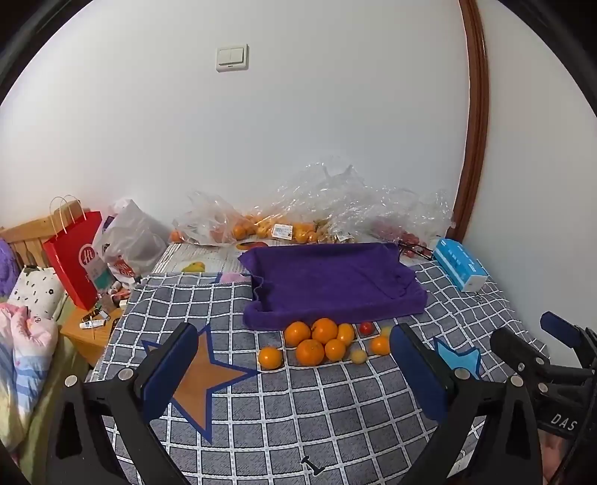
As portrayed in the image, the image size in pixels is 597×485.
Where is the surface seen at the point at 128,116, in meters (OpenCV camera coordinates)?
(-0.513, -0.443, 0.463)

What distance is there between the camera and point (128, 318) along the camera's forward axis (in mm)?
340

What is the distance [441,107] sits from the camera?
505 millimetres

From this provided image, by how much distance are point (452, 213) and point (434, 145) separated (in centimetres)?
28.2

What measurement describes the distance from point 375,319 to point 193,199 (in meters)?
0.449

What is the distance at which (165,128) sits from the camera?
51.0 centimetres

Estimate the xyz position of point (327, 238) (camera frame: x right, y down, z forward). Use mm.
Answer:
(85, -54, 596)

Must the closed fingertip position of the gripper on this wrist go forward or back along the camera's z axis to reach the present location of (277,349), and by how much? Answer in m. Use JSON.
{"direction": "forward", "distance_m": 0.185}

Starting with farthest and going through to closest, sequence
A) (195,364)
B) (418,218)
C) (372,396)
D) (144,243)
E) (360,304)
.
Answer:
1. (418,218)
2. (144,243)
3. (360,304)
4. (195,364)
5. (372,396)

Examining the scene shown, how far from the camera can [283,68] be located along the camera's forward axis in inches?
18.05

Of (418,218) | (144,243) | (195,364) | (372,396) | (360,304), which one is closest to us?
(372,396)

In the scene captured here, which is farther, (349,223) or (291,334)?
(349,223)

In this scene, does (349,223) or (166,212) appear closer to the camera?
(349,223)

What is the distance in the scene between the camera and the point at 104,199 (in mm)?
592

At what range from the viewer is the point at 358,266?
1.726 feet

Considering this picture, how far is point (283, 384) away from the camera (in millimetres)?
281

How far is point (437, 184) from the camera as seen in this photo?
65.1cm

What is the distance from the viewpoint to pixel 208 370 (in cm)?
28.9

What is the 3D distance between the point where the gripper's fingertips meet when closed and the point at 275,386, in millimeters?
202

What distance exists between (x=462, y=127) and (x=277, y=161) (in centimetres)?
65.9

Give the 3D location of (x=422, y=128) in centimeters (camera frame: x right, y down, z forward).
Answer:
(39.8, -41.2, 55.0)

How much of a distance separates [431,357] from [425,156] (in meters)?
0.744

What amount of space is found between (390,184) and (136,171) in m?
0.814

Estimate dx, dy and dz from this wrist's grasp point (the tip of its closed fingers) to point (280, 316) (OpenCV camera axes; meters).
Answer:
(-0.022, 0.054, 0.223)

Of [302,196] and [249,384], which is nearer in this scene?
[249,384]

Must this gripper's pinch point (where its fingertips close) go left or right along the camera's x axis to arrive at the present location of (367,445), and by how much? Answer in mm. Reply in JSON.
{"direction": "right", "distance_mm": 90}

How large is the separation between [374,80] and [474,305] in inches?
25.56
